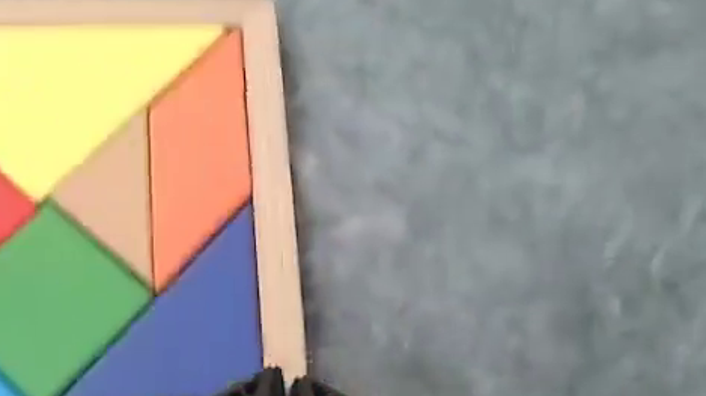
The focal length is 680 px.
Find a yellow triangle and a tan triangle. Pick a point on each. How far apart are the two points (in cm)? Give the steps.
Yellow triangle: at (33, 95), depth ≈ 17.9 cm
Tan triangle: at (104, 194), depth ≈ 17.3 cm
Difference in the image plane ≈ 3.3 cm
Depth difference = 17.9 − 17.3 = 0.6 cm
Distance = √(difference in the image plane² + depth difference²) = √(3.3² + 0.6²) = 3.4 cm
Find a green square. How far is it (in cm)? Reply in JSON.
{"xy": [50, 298], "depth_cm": 16.5}
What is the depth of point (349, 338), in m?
0.176
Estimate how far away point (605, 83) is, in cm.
20.7
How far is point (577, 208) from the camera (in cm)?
19.3
